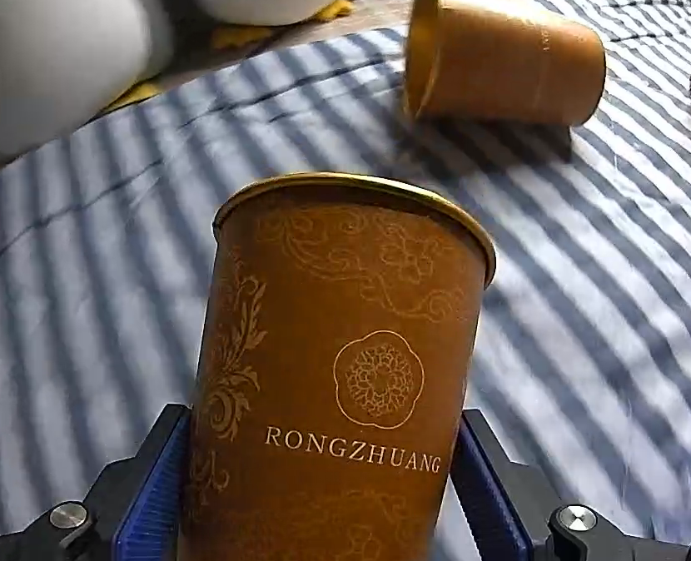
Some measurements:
Q1. What's the range from the camera to point (216, 101) in centimetres?
A1. approx. 25.4 centimetres

Q2. between the orange paper cup at (337, 386) and point (549, 372) which is further from camera
A2. point (549, 372)

Q3. So is point (420, 413) further from the camera than 17 centimetres, would you say?
A3. no

